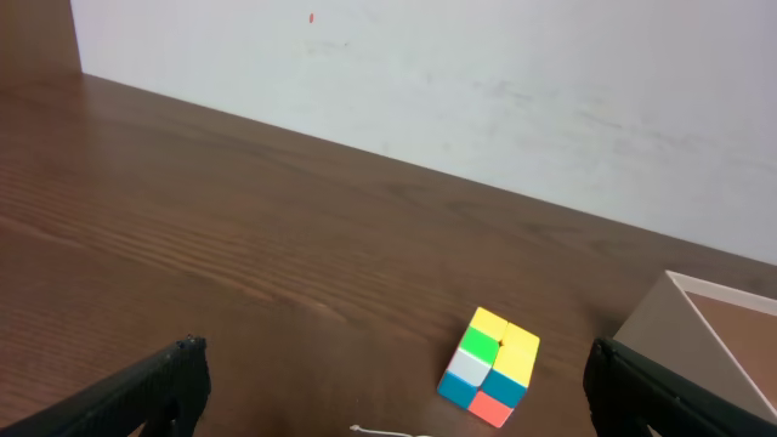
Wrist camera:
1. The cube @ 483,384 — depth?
About 26.1 centimetres.
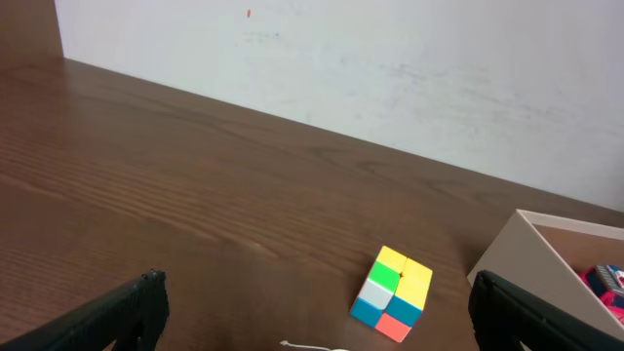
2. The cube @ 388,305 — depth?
About 26.0 centimetres.
